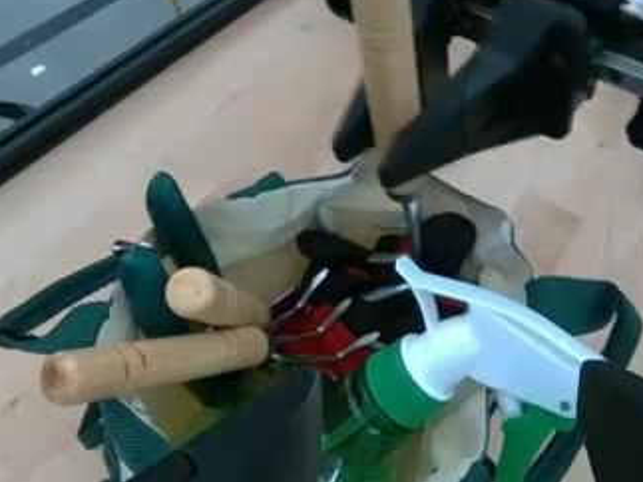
1. How far would my fingertips travel in a straight line to get to the red-black glove near column 339, row 329?
approx. 15.6 centimetres
2. from the fingertips, is the green spray bottle near column 438, row 371 under 20 centimetres away
Reply YES or NO.
YES
